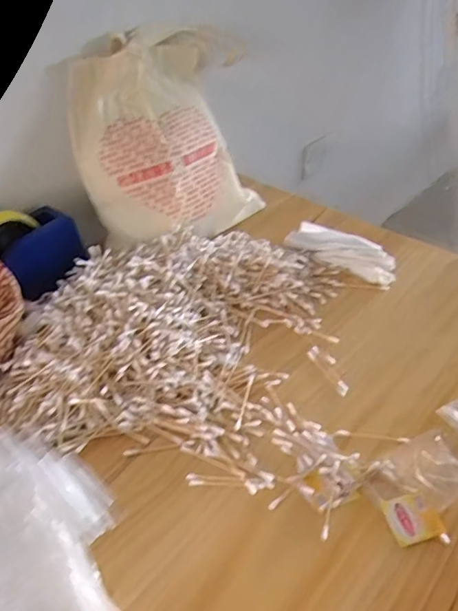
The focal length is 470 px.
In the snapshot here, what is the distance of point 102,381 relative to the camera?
531 mm

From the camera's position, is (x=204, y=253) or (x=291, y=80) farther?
(x=291, y=80)

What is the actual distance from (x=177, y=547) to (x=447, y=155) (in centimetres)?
150.2

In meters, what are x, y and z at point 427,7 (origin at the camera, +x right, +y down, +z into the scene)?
(0.451, -0.677, 1.076)

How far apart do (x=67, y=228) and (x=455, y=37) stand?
99.1 centimetres

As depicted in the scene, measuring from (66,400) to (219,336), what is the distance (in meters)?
0.19

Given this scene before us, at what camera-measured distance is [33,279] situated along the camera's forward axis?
26.48 inches

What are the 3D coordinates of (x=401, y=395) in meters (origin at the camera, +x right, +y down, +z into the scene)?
(0.190, 0.099, 0.523)

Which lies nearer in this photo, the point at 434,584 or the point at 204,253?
the point at 434,584

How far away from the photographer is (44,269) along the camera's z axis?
0.67 meters

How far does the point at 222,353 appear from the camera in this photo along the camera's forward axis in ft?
1.89

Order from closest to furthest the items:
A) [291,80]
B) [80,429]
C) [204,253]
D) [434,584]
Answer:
[434,584], [80,429], [204,253], [291,80]

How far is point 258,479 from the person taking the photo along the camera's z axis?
456 mm

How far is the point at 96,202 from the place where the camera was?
689mm

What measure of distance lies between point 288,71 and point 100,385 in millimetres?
1267

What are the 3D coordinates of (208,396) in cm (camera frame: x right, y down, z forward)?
(-2.3, 10.1, 52.7)

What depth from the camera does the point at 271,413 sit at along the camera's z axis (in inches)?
20.04

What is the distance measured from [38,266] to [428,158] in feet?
4.35

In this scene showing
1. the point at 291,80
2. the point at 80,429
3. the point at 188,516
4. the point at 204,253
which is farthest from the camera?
the point at 291,80

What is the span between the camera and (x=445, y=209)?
161.7 centimetres

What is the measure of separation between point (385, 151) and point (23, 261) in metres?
1.27

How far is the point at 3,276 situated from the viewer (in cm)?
57.6
